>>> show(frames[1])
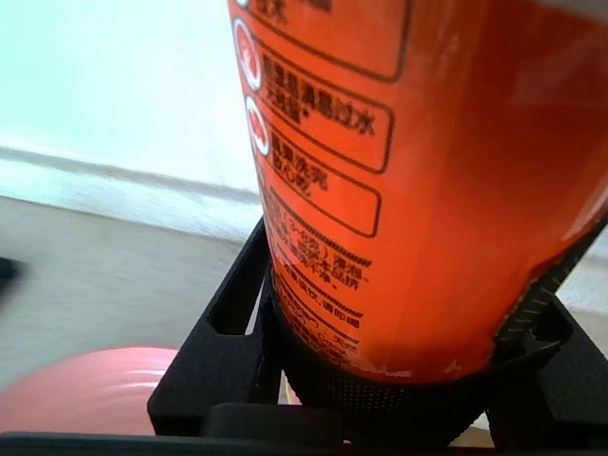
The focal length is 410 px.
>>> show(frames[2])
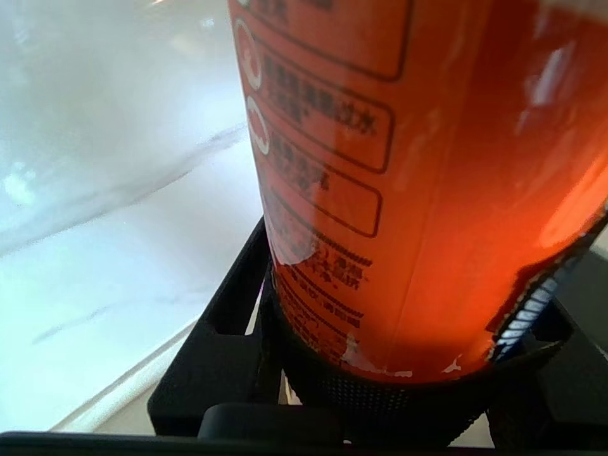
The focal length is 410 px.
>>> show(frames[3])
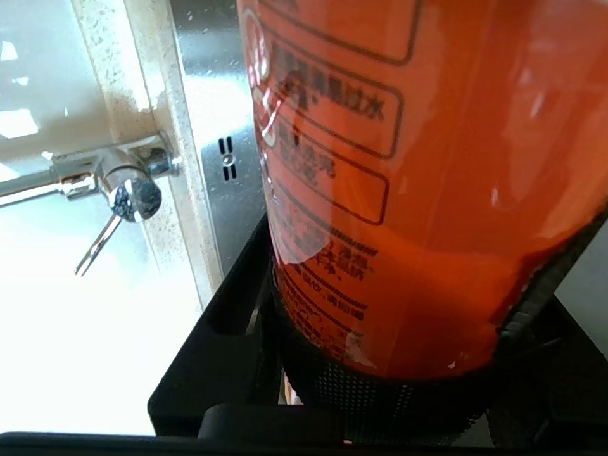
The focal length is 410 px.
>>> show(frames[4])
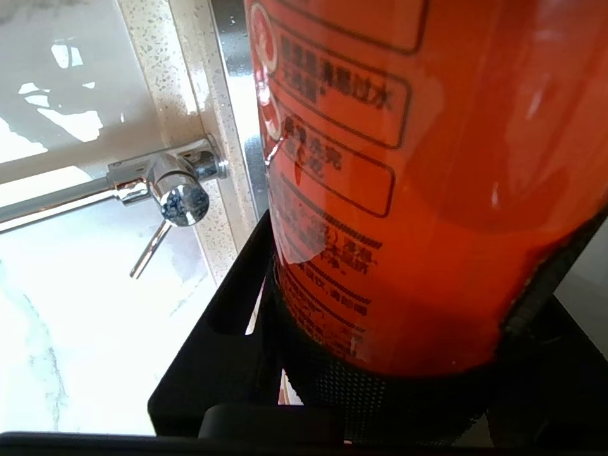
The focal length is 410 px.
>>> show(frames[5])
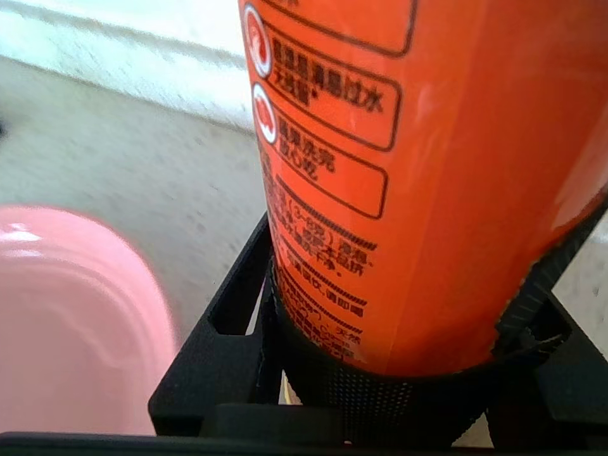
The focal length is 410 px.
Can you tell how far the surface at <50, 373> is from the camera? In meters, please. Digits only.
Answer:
0.181
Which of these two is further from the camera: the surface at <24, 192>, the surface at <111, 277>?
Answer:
surface at <24, 192>
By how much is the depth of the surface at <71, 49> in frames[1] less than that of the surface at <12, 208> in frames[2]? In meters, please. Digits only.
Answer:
0.119
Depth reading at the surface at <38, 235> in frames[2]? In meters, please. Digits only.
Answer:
0.425
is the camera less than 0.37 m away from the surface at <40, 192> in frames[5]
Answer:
Yes.
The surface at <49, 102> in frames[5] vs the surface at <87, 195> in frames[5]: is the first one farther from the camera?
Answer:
Yes.
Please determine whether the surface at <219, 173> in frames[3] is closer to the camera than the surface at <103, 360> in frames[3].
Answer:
Yes.
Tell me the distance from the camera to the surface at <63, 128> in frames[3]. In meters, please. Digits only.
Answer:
0.440
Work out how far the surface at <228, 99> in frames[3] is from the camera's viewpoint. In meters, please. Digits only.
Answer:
0.410
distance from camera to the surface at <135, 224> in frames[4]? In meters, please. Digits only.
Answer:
0.532
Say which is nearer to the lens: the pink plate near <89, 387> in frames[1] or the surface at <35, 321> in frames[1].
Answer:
pink plate near <89, 387> in frames[1]
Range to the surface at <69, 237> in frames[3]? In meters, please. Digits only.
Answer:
0.516
